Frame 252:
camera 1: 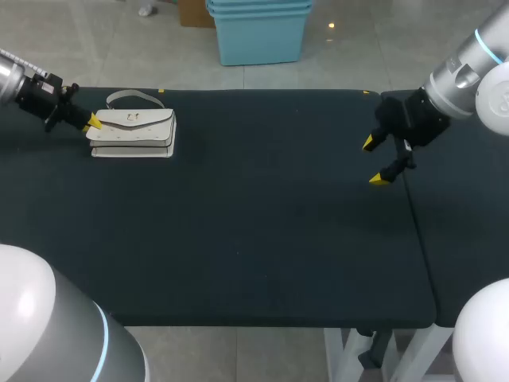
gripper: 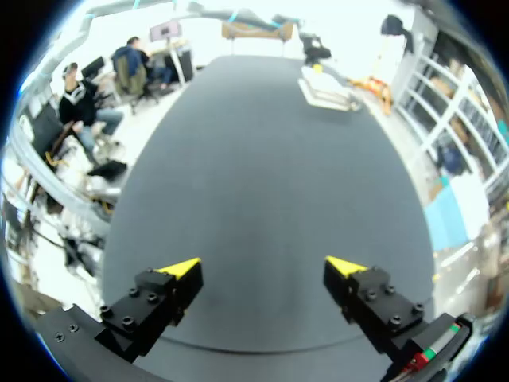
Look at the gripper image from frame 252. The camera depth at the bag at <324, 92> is 398 mm.
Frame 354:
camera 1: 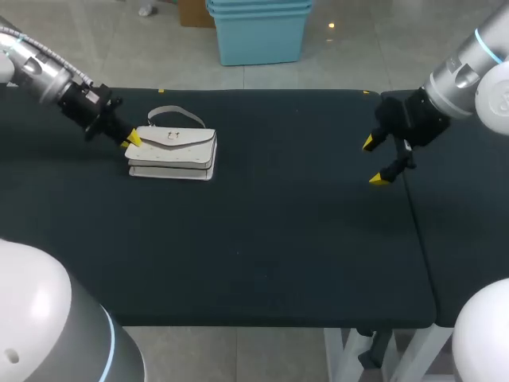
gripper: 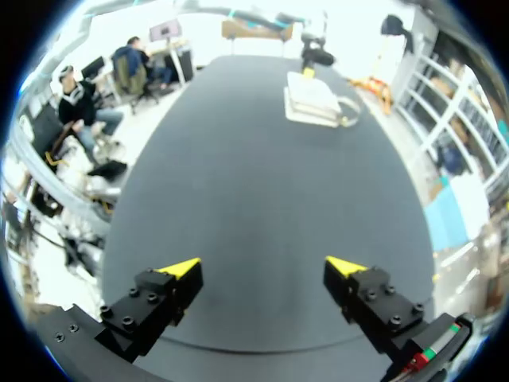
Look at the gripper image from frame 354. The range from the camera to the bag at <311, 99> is 338 mm.
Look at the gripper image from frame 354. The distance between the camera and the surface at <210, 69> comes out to 562 mm.
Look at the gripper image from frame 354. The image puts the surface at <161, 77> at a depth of 1761 mm.
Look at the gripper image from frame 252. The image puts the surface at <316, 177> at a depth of 298 mm.
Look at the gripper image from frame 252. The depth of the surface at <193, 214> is 246 mm.
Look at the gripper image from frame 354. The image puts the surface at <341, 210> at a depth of 268 mm.
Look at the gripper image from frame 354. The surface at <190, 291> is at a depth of 88 mm.
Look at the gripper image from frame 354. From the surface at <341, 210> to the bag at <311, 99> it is 262 mm.
